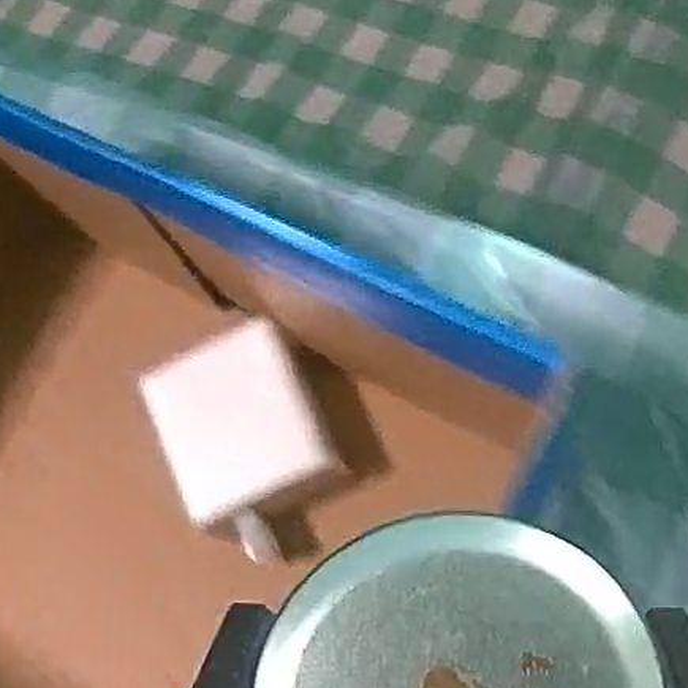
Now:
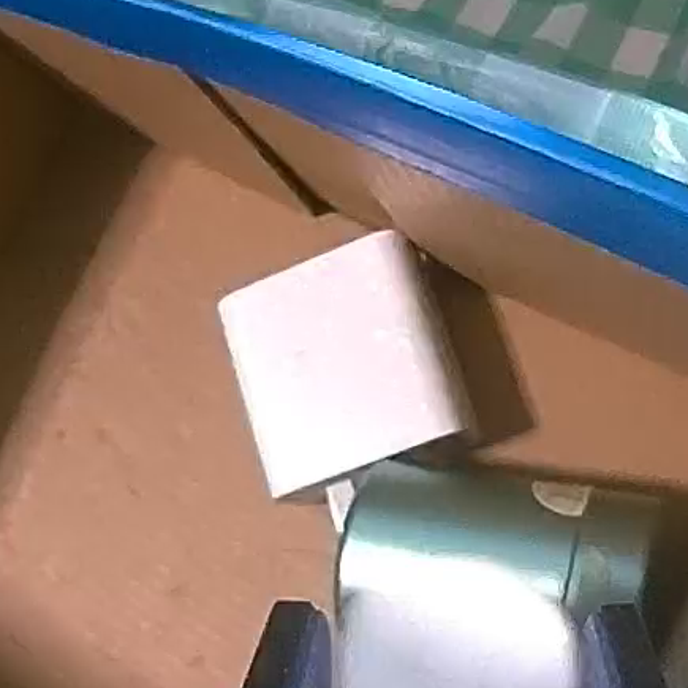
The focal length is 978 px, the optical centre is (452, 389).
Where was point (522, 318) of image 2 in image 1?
[376, 394]
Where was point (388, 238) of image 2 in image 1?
[273, 331]
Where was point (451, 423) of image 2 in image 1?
[328, 465]
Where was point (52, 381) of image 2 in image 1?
[7, 429]
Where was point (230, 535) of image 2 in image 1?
[151, 556]
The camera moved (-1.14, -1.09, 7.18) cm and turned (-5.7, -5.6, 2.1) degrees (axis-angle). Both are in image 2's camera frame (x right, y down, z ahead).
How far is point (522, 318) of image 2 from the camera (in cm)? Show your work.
Same point in image 1: (376, 394)
Lens distortion: small
With the camera's turn undone = (376, 394) rotated by (5.7, 5.6, -2.1) degrees = (470, 298)
Shift in x = 470 - 522 = -52 px
Pixels from centre = 470 - 452 = 18 px
Depth = (focal length · move right - pixels from centre · move ahead) / shift = (978 · (-1.14) - 18 · 7.18) / (-52) = (-1114.92 - 129.24) / (-52) = -1244.16 / (-52) = 23.9 cm
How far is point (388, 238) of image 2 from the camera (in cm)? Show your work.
Same point in image 1: (273, 331)
Lens distortion: small
With the camera's turn undone = (273, 331) rotated by (5.7, 5.6, -2.1) degrees = (365, 239)
Shift in x = 365 - 388 = -23 px
Pixels from centre = 365 - 452 = -87 px
Depth = (focal length · move right - pixels from centre · move ahead) / shift = (978 · (-1.14) - (-87) · 7.18) / (-23) = (-1114.92 - (-624.66)) / (-23) = -490.26 / (-23) = 21.3 cm
